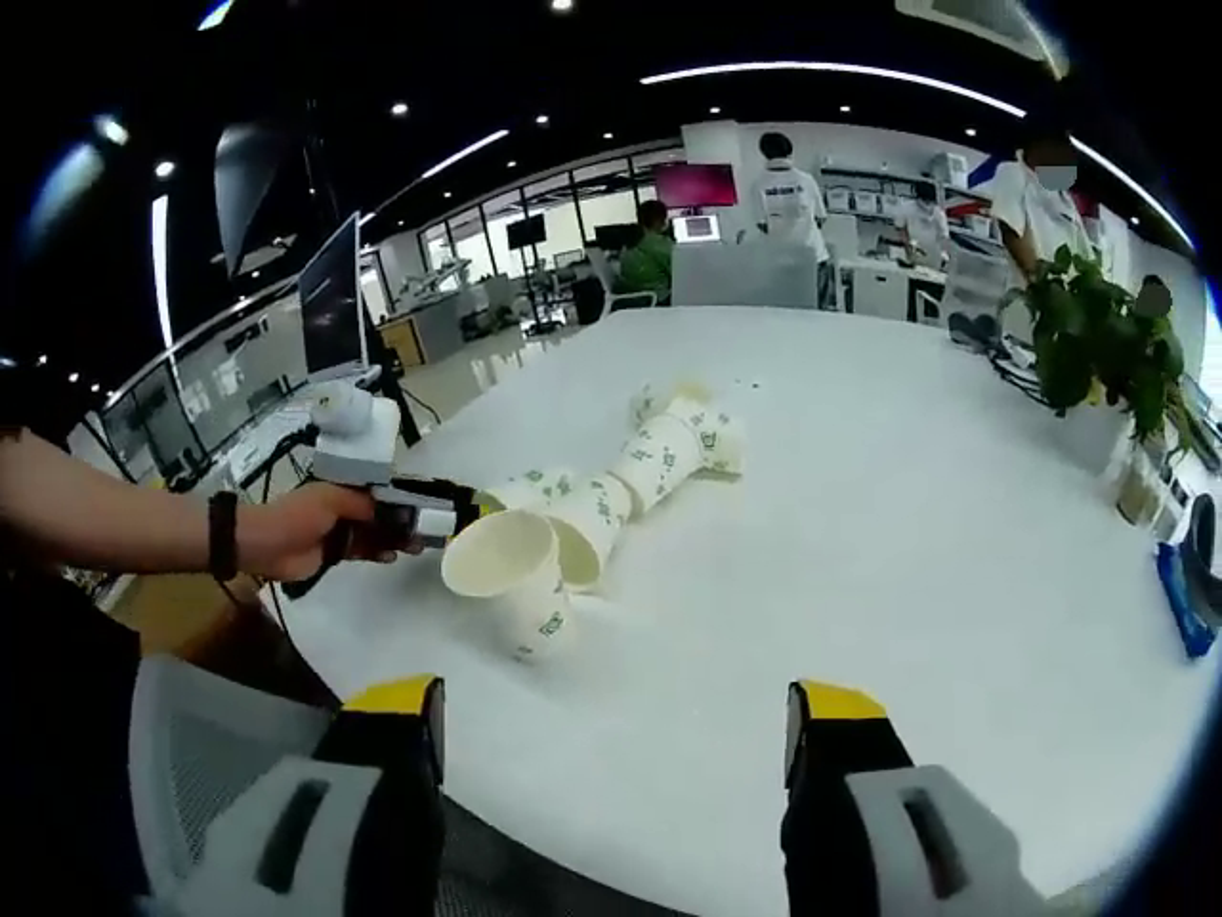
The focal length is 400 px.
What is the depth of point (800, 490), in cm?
36.6
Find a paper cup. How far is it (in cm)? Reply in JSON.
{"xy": [587, 516], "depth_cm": 29.6}
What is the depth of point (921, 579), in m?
0.25
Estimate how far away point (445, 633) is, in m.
0.30
